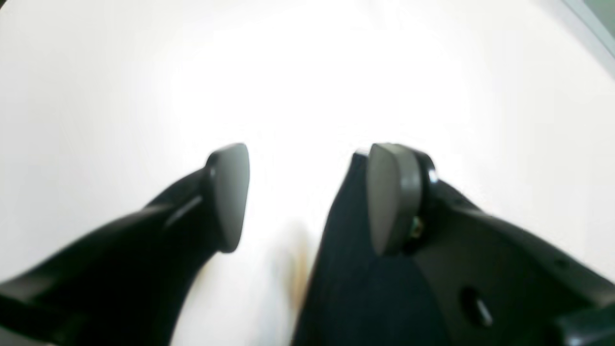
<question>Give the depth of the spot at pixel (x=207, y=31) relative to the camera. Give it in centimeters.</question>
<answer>About 22.1 centimeters from the camera.</answer>
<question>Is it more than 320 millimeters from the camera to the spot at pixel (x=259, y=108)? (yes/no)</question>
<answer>No.</answer>
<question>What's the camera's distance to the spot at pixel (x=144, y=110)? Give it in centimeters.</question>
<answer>Depth: 19.1 centimeters.</answer>
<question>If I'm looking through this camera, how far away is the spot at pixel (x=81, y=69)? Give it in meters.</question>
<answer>Approximately 0.190 meters.</answer>
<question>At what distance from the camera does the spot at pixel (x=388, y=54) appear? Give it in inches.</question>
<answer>Around 9.9 inches.</answer>
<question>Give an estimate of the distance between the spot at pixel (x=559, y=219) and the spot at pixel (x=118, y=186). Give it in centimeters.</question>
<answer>Straight line: 38.2 centimeters.</answer>
